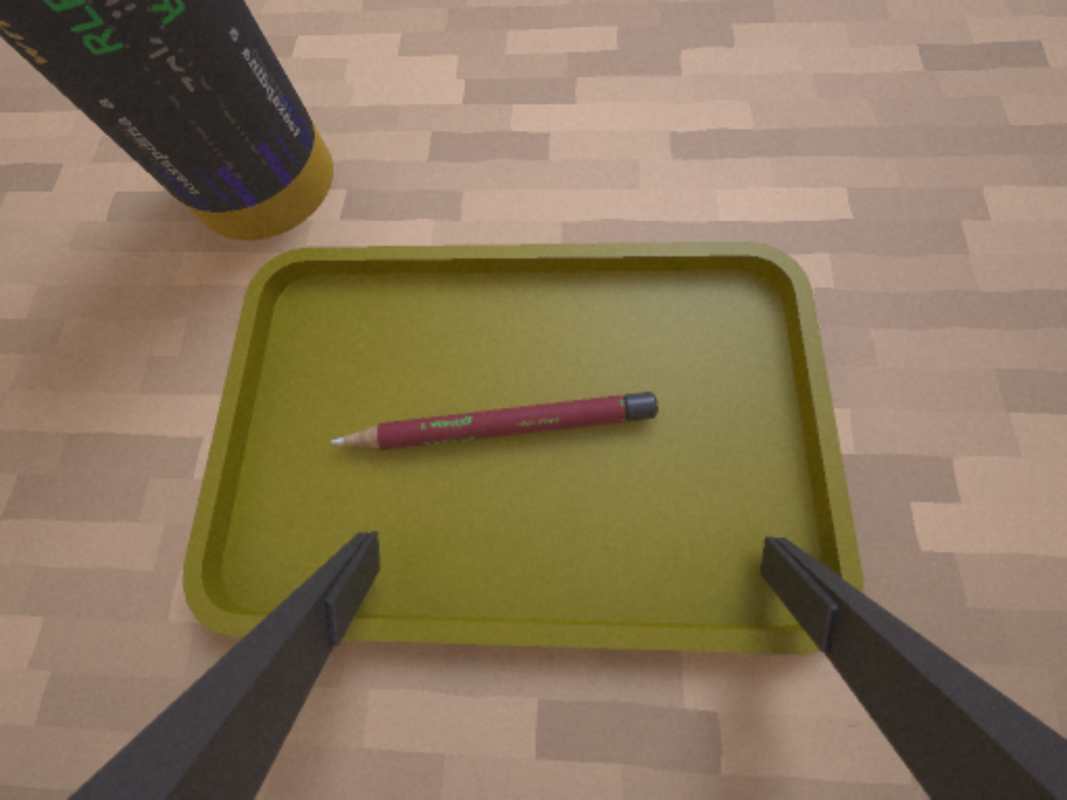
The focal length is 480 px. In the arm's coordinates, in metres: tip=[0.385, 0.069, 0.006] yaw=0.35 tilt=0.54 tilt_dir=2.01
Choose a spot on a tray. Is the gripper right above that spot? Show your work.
Tray: at (528, 496)
Going straight down, the gripper lands at: (570, 552)
Offset right in the picture ≈ -0.012 m
Offset up in the picture ≈ 0.015 m
Picture right, in the arm's axes = (cos(yaw), sin(yaw)) = (cos(0.35), sin(0.35)) = (0.939, 0.343)
Picture up, in the arm's axes = (-sin(yaw), cos(yaw)) = (-0.343, 0.939)
Move = offset right × picture right + offset up × picture up = -0.012 × (0.939, 0.343) + 0.015 × (-0.343, 0.939) = (-0.016, 0.010) m
Goal = tip + move = (0.385, 0.069) + (-0.016, 0.010) = (0.369, 0.079) m
Length of the move = √((-0.016)² + 0.010²) = 0.019 m
Lined up (within 0.02 m)? 0.019 < 0.02, so yes
